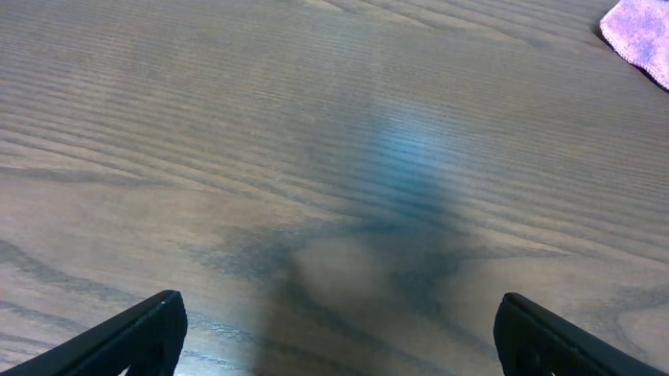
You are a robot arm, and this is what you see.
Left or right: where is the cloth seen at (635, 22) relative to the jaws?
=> For the cloth seen at (635, 22), it's right.
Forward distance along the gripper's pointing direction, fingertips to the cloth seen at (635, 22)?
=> 26.1 cm forward.
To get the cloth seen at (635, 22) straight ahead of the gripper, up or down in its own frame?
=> Shift up.
